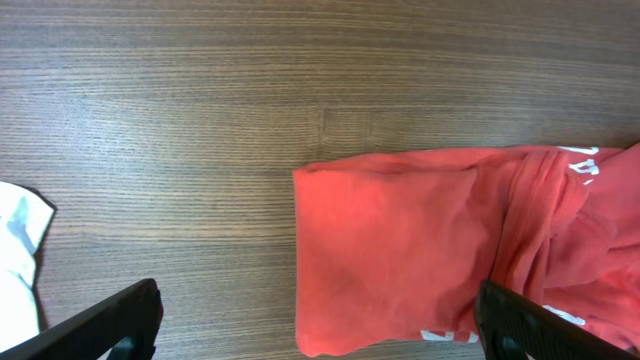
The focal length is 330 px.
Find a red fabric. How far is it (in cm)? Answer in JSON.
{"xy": [416, 218], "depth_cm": 24.7}
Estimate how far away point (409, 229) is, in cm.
24.6
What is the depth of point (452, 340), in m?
0.264
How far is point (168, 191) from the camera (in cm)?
22.8
